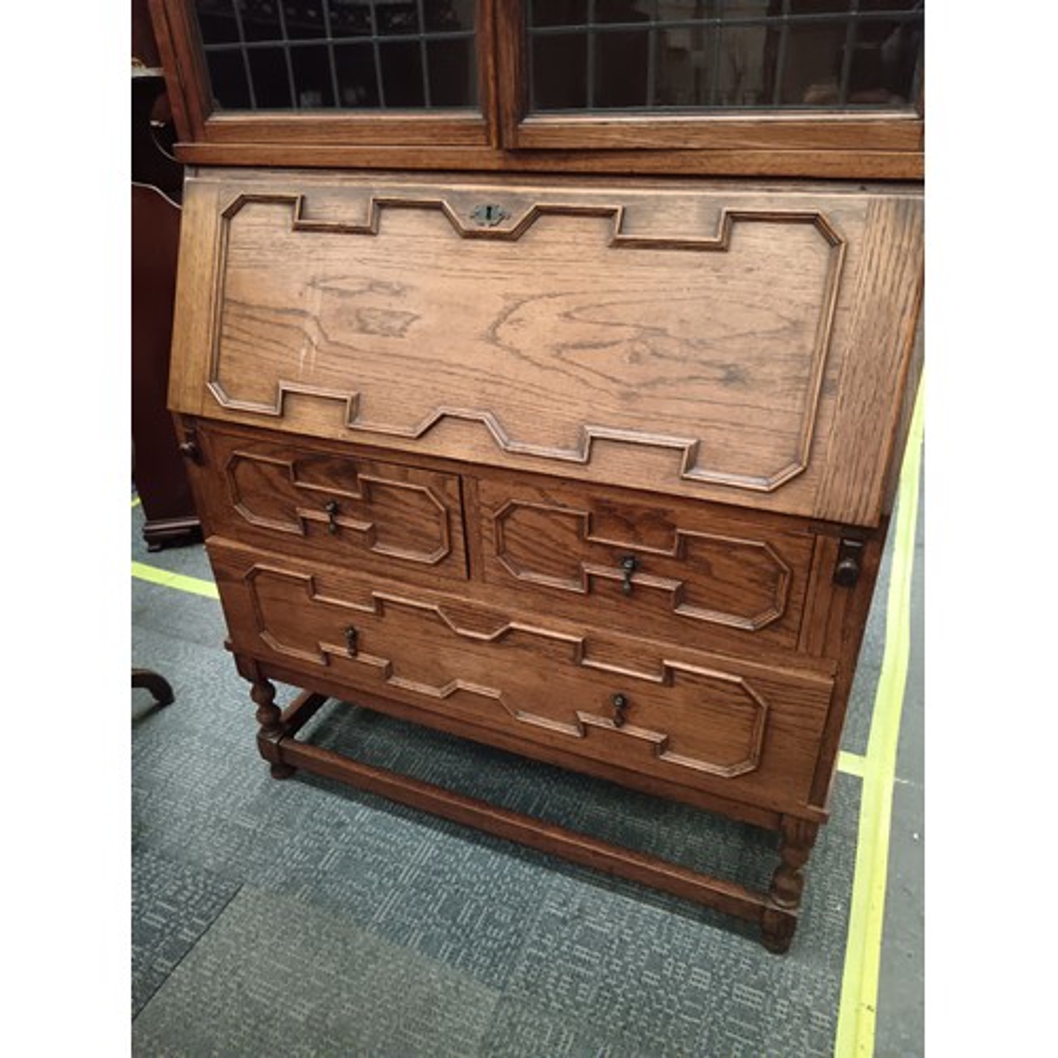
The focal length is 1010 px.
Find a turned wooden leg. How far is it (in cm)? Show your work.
Position in the image: (788, 883)
Edge pixels: (773, 951), (800, 819)
Span in pixels = √((800 − 773)² + (951 − 819)²) = 135 px
True span ≈ 19.2 cm
Distance from the camera = focal length × true span ÷ span in pixels = 1010 × 19.2 ÷ 135 = 143.6 cm
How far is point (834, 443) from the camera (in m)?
1.133
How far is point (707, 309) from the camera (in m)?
1.177
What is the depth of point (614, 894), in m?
1.608
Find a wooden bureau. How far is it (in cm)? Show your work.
Position in the image: (557, 472)
Edge pixels: (183, 301), (862, 612)
Span in pixels = √((862 − 183)² + (612 − 301)²) = 747 px
True span ≈ 95.0 cm
Distance from the camera = focal length × true span ÷ span in pixels = 1010 × 95.0 ÷ 747 = 128.4 cm
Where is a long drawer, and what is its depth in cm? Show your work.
Position in the image: (536, 678)
Edge pixels: (223, 593), (815, 754)
Span in pixels = √((815 − 223)² + (754 − 593)²) = 614 px
True span ≈ 86.5 cm
Distance from the camera = focal length × true span ÷ span in pixels = 1010 × 86.5 ÷ 614 = 142.3 cm
